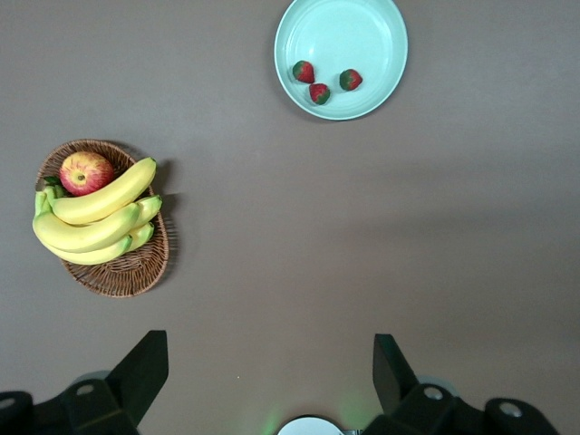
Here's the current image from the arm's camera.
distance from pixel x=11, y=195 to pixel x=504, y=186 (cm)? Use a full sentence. Going straight from pixel x=11, y=195 to pixel x=504, y=186 covers 86.0 centimetres.
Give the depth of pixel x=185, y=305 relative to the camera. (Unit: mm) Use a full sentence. From the viewpoint of this photo, pixel x=185, y=305 is 660 millimetres away.
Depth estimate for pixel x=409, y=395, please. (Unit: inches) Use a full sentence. Along the camera's viewing axis, pixel x=409, y=395 is 4.2 inches out.
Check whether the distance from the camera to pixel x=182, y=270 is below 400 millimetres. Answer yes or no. no
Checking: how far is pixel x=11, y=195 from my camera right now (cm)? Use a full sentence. Pixel x=11, y=195 has a depth from the camera of 62.4 centimetres.
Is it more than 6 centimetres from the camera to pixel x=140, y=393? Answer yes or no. yes
